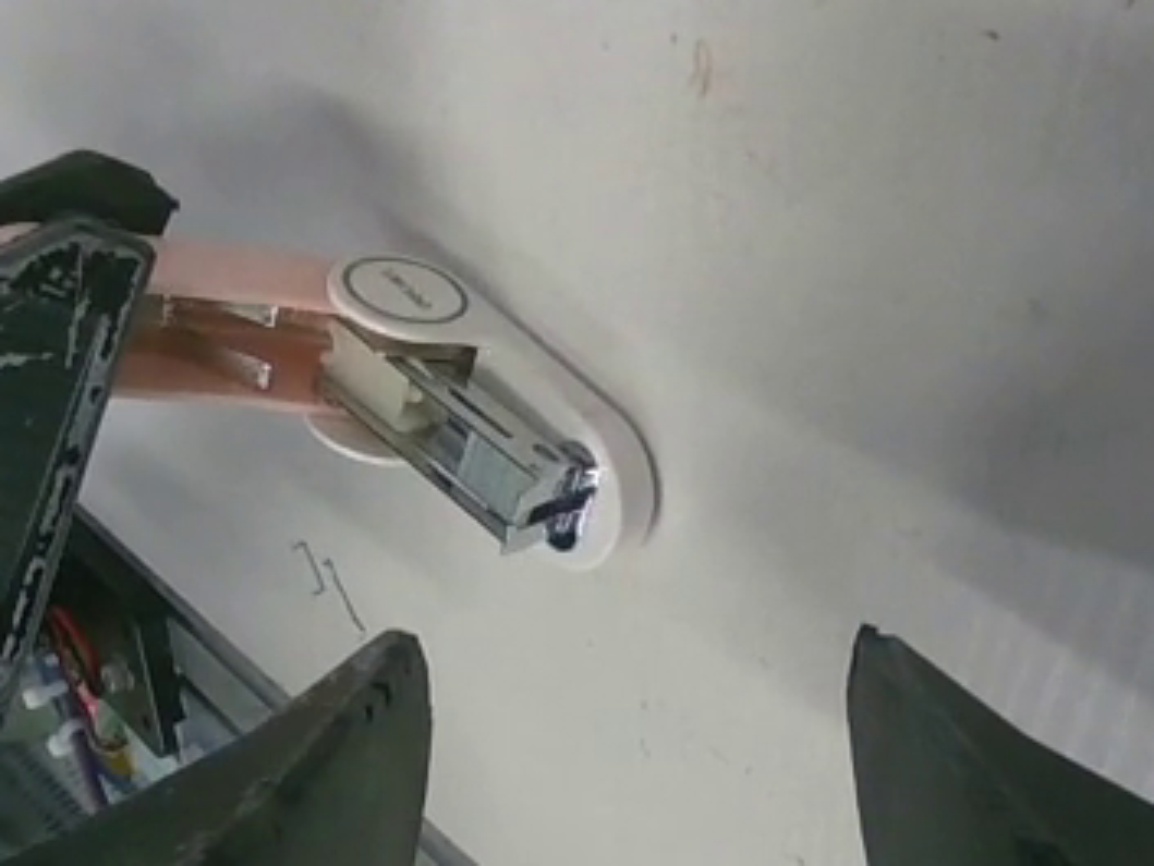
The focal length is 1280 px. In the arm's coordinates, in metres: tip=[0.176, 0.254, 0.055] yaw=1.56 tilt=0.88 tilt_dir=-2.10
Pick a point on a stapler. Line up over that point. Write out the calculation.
Stapler: pixel (380, 351)
Where the gripper would land: (854, 542)
Error right in the picture ~ -0.081 m
Error up in the picture ~ 0.011 m
Picture right, in the arm's axes = (cos(yaw), sin(yaw)) = (cos(1.56), sin(1.56)) = (0.011, 1.000)
Picture up, in the arm's axes = (-sin(yaw), cos(yaw)) = (-1.000, 0.011)
Move = error right * picture right + error up * picture up = -0.081 * (0.011, 1.000) + 0.011 * (-1.000, 0.011) = (-0.012, -0.081) m
Goal = tip + move = (0.176, 0.254) + (-0.012, -0.081) = (0.164, 0.173) m
Length of the move = sqrt((-0.012)**2 + (-0.081)**2) = 0.082 m
Lined up already (within 0.02 m)? 0.082 >= 0.02, so no
